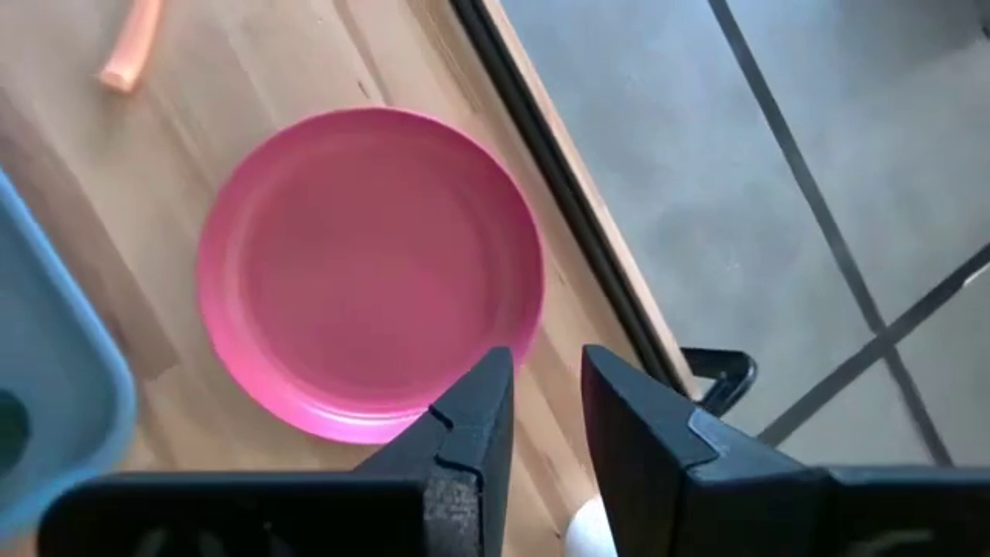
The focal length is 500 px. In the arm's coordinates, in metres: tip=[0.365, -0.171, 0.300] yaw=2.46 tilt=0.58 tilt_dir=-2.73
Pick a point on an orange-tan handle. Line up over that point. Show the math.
Orange-tan handle: at (121, 70)
Where the gripper would land: (409, 355)
Offset right in the picture ~ -0.211 m
Offset up in the picture ~ 0.203 m
Picture right, in the arm's axes = (cos(yaw), sin(yaw)) = (cos(2.46), sin(2.46)) = (-0.777, 0.630)
Picture up, in the arm's axes = (-sin(yaw), cos(yaw)) = (-0.630, -0.777)
Move = offset right * picture right + offset up * picture up = -0.211 * (-0.777, 0.630) + 0.203 * (-0.630, -0.777) = (0.036, -0.291) m
New position = tip + move = (0.365, -0.171) + (0.036, -0.291) = (0.401, -0.462) m
Length of the move = sqrt(0.036**2 + (-0.291)**2) = 0.293 m
Lined up to begin with (within 0.02 m)? 0.293 >= 0.02, so no
